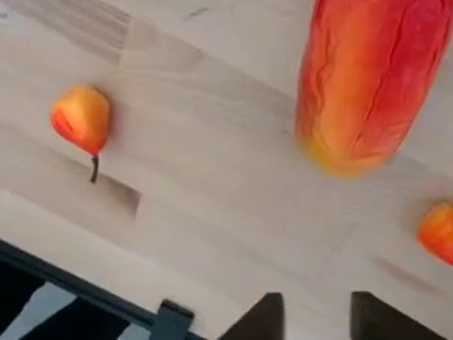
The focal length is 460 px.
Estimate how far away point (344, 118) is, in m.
0.175
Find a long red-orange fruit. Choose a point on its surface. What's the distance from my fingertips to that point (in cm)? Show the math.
Where the fingertips would meet: pixel (315, 309), depth ≈ 10.9 cm
Long red-orange fruit: pixel (374, 60), depth ≈ 16.0 cm
Forward = object depth - fingertip depth = 16.0 - 10.9 = 5.1 cm
Right of the fingertips ≈ 2.6 cm
Down from the fingertips ≈ -7.9 cm
Straight-line distance = √(forward² + right² + down²) = √(5.1² + 2.6² + (-7.9)²) = 9.8 cm
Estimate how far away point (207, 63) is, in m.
0.229
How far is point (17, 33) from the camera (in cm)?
24.2
